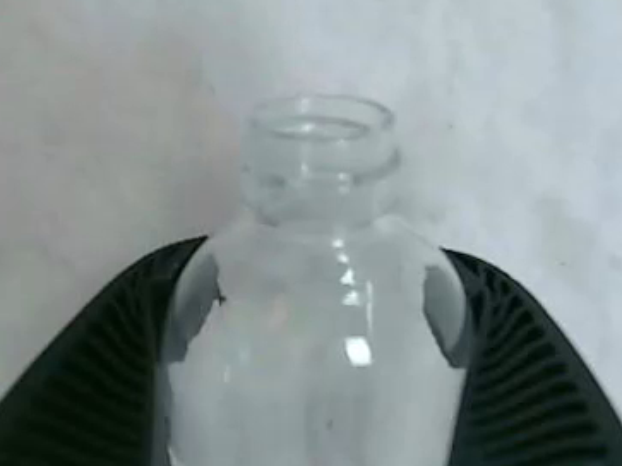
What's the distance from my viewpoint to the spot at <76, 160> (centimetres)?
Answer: Somewhere near 14.7 cm.
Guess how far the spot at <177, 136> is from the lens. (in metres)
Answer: It's 0.146 m away.
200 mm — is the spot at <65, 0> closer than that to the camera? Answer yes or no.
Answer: Yes.
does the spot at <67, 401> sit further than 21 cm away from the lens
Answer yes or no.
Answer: No.
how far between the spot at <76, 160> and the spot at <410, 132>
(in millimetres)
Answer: About 64 mm.
